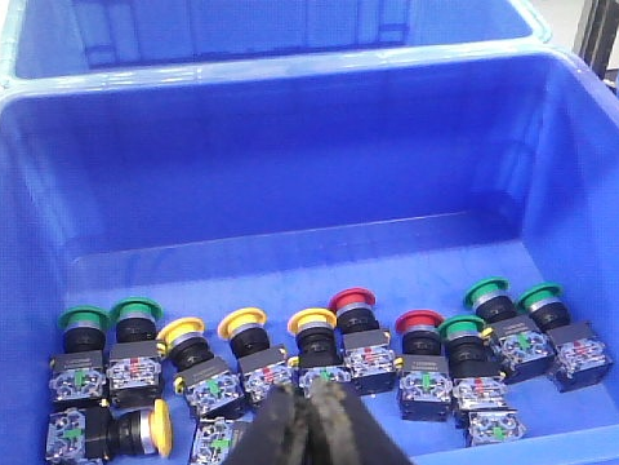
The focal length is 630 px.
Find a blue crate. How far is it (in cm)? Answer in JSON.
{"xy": [52, 38], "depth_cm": 59.6}
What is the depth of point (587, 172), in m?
0.462
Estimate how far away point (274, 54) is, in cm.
76.9
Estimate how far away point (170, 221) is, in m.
0.534
